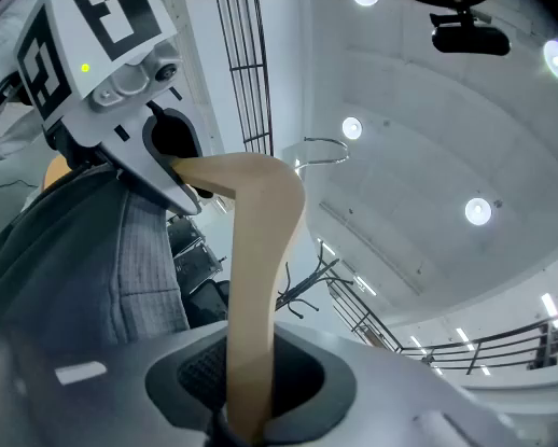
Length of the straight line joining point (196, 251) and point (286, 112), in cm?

approx 400.1 cm

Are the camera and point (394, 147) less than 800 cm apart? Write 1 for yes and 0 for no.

1

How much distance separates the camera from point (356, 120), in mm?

Approximately 3375 mm.

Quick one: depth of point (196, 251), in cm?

The depth is 284.4 cm.

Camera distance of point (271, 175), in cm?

I'd say 11.9 cm.

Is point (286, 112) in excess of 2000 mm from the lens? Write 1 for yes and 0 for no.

1

